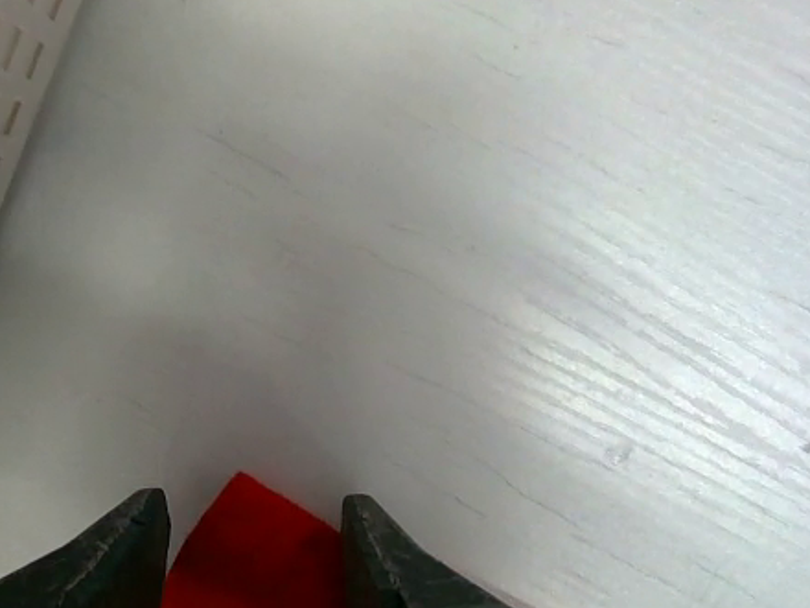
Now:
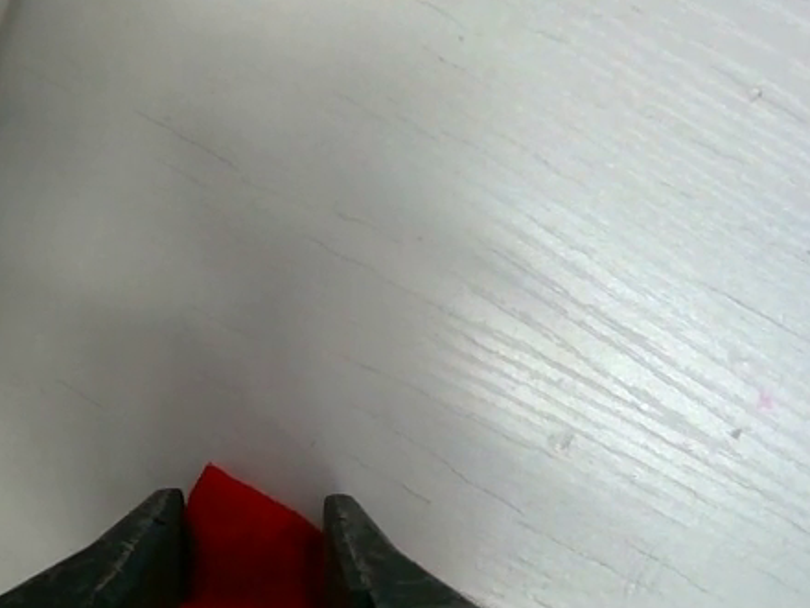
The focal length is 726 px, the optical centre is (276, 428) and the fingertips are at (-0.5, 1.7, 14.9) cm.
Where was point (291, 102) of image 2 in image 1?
[344, 114]
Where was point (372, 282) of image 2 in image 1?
[424, 292]
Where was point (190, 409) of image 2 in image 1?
[232, 418]
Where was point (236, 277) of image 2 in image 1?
[285, 287]
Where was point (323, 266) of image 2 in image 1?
[373, 276]
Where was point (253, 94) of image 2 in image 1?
[306, 107]
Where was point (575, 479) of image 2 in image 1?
[634, 493]
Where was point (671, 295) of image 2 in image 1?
[736, 304]
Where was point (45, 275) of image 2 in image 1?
[100, 287]
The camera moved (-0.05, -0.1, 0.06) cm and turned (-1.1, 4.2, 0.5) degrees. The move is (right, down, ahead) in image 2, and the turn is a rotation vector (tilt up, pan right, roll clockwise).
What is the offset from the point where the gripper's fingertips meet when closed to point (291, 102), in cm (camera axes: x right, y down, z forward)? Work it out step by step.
Match in image 1: (344, 114)
Lens distortion: small
Corrected for the turn = (344, 114) rotated by (1.1, -4.2, -0.5) degrees = (288, 98)
Disparity in y = 98 - 102 = -4 px, too small to triangulate
Estimated depth ≈ 13.4 cm
Right of the camera = (x - centre x) · depth / focal length = (291 - 276) · 13.4 / 726 = 0.3 cm
Down from the camera = (y - centre y) · depth / focal length = (102 - 428) · 13.4 / 726 = -6.0 cm
From the fingertips = (right, down, depth) - fingertips = (0.3, -6.0, 13.4) - (-0.5, 1.7, 14.9) = (0.8, -7.7, -1.5) cm
Would the fingertips close on that exact spot? no
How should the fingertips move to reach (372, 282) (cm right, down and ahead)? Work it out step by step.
Match in image 1: (424, 292)
Lens distortion: small
Corrected for the turn = (424, 292) rotated by (1.1, -4.2, -0.5) degrees = (369, 278)
Disparity in y = 278 - 282 = -4 px, too small to triangulate
Estimated depth ≈ 13.9 cm
Right of the camera = (x - centre x) · depth / focal length = (372 - 276) · 13.9 / 726 = 1.8 cm
Down from the camera = (y - centre y) · depth / focal length = (282 - 428) · 13.9 / 726 = -2.8 cm
From the fingertips = (right, down, depth) - fingertips = (1.8, -2.8, 13.9) - (-0.5, 1.7, 14.9) = (2.3, -4.5, -1.0) cm
Would the fingertips close on that exact spot? no
